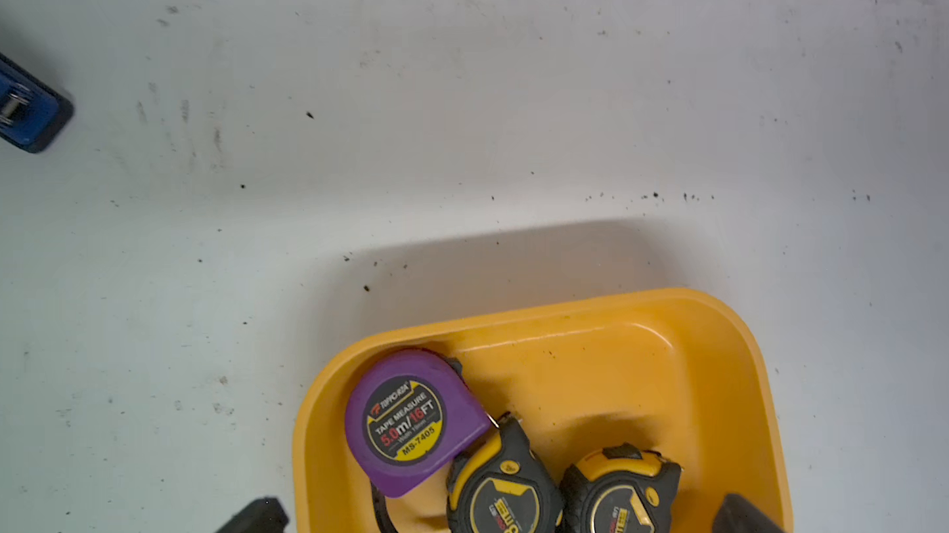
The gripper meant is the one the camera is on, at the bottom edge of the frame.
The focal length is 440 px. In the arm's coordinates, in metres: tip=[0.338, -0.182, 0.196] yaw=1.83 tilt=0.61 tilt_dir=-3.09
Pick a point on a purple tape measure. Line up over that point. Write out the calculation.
Purple tape measure: at (417, 416)
Spot straight below the gripper: (461, 402)
Offset right in the picture ≈ -0.024 m
Offset up in the picture ≈ -0.006 m
Picture right, in the arm's axes = (cos(yaw), sin(yaw)) = (cos(1.83), sin(1.83)) = (-0.256, 0.967)
Picture up, in the arm's axes = (-sin(yaw), cos(yaw)) = (-0.967, -0.256)
Move = offset right × picture right + offset up × picture up = -0.024 × (-0.256, 0.967) + (-0.006) × (-0.967, -0.256) = (0.012, -0.022) m
Goal = tip + move = (0.338, -0.182) + (0.012, -0.022) = (0.350, -0.204) m
Length of the move = √(0.012² + (-0.022)²) = 0.025 m
Lined up before moving (within 0.02 m)? 0.025 ≥ 0.02, so no
